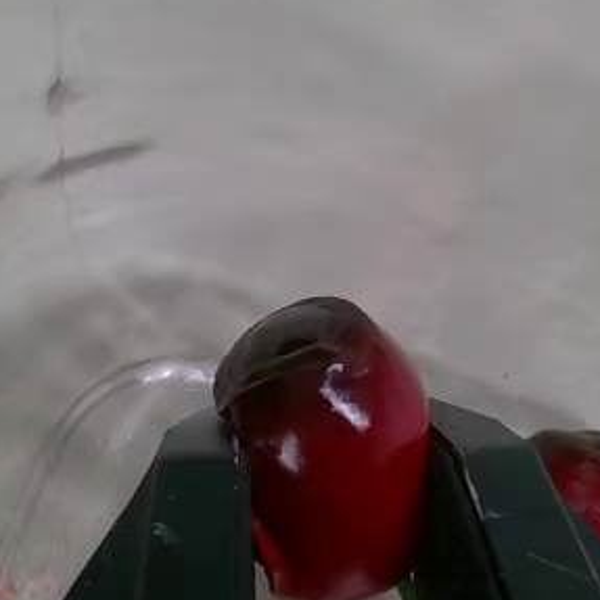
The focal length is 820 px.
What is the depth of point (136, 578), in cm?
6.5
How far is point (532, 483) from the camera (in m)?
0.073
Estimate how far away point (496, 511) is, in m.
0.069
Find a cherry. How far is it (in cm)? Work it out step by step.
Location: (322, 402)
Opposite edges: (292, 303), (375, 592)
Size in the image = √((375 - 292)² + (592 - 303)²) = 301 px
True size ≈ 3.2 cm
Depth = focal length · true size / size in the image = 820 · 3.2 / 301 = 8.7 cm
